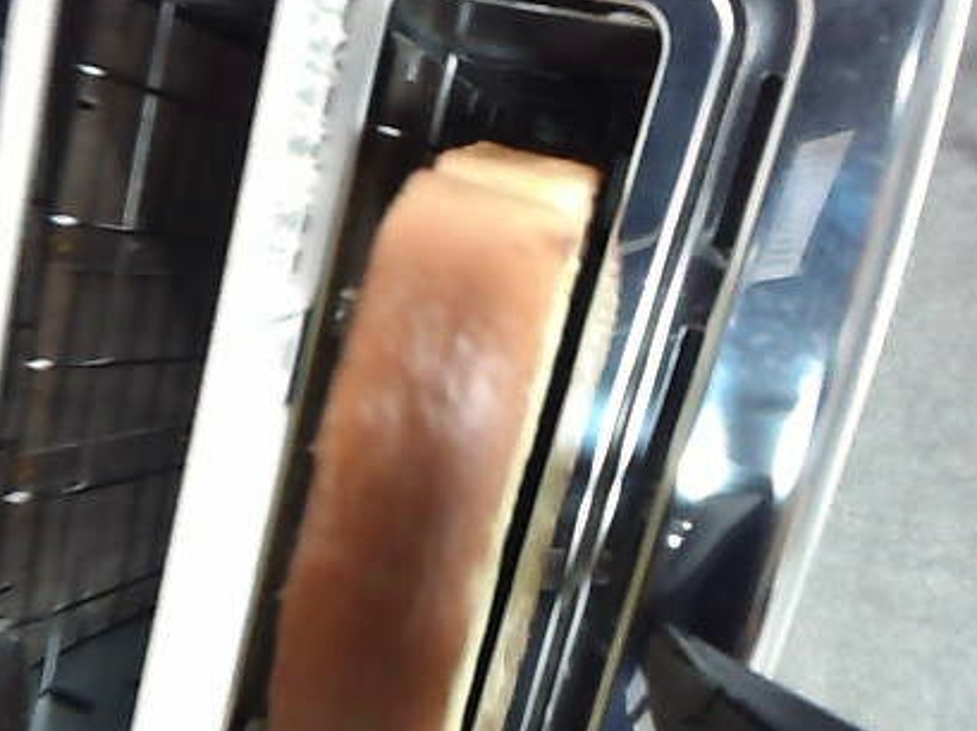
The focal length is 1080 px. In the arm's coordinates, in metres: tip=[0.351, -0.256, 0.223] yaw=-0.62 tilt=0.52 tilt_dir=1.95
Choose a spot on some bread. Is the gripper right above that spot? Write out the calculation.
Bread: at (428, 424)
Where the gripper would land: (342, 667)
Offset right in the image ≈ 0.019 m
Offset up in the image ≈ 0.032 m
Image right, in the arm's axes = (cos(yaw), sin(yaw)) = (cos(-0.62), sin(-0.62)) = (0.814, -0.581)
Image up, in the arm's axes = (-sin(yaw), cos(yaw)) = (0.581, 0.814)
Move = offset right · image right + offset up · image up = 0.019 · (0.814, -0.581) + 0.032 · (0.581, 0.814) = (0.034, 0.015) m
Target = tip + move = (0.351, -0.256) + (0.034, 0.015) = (0.385, -0.241) m
Distance to move = √(0.034² + 0.015²) = 0.037 m
Lined up (within 0.02 m)? 0.037 ≥ 0.02, so no
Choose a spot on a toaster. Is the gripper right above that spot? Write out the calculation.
Toaster: at (163, 99)
Where the gripper would land: (342, 667)
Offset right in the image ≈ -0.060 m
Offset up in the image ≈ 0.085 m
Image right, in the arm's axes = (cos(yaw), sin(yaw)) = (cos(-0.62), sin(-0.62)) = (0.814, -0.581)
Image up, in the arm's axes = (-sin(yaw), cos(yaw)) = (0.581, 0.814)
Move = offset right · image right + offset up · image up = -0.060 · (0.814, -0.581) + 0.085 · (0.581, 0.814) = (0.001, 0.104) m
Target = tip + move = (0.351, -0.256) + (0.001, 0.104) = (0.352, -0.152) m
Distance to move = √(0.001² + 0.104²) = 0.104 m
Lined up (within 0.02 m)? 0.104 ≥ 0.02, so no
